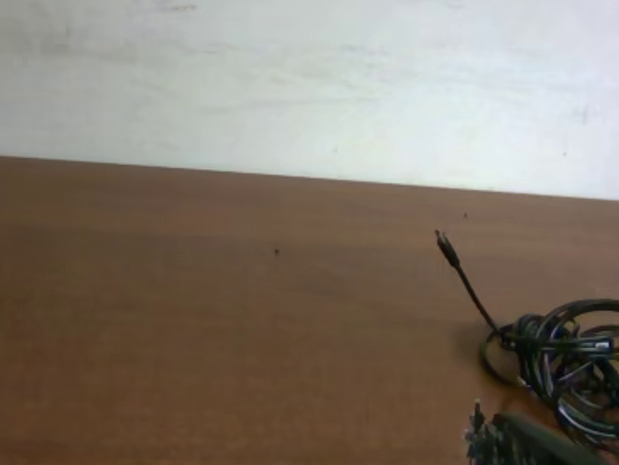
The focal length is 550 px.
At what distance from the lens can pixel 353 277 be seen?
469 mm

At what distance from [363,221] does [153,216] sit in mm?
207

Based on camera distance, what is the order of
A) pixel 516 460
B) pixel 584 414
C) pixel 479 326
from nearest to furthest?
1. pixel 516 460
2. pixel 584 414
3. pixel 479 326

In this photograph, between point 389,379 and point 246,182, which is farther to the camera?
point 246,182

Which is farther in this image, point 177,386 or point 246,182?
point 246,182

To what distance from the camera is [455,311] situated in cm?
44.8

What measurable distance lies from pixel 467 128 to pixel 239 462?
475mm

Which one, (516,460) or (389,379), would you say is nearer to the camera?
(516,460)

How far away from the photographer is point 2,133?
56.9 cm

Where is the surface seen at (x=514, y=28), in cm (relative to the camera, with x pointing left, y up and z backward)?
(-20.5, 20.7, -59.4)

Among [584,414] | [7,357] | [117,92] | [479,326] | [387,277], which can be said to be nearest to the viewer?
[7,357]

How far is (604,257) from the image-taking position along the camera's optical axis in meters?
0.575

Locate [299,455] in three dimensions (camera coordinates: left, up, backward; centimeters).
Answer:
(0.6, -12.1, -30.0)

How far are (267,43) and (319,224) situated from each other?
19.5 cm

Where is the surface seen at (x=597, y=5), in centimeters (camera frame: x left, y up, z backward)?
(-28.3, 22.5, -59.4)

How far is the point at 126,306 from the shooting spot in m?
0.383

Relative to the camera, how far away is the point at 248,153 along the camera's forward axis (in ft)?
2.045

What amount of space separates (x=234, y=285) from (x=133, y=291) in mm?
79

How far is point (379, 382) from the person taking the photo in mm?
361

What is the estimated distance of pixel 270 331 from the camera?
0.387 metres

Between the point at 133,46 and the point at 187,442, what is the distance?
415 millimetres

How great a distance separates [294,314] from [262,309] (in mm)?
24

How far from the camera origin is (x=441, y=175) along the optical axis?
2.196 feet
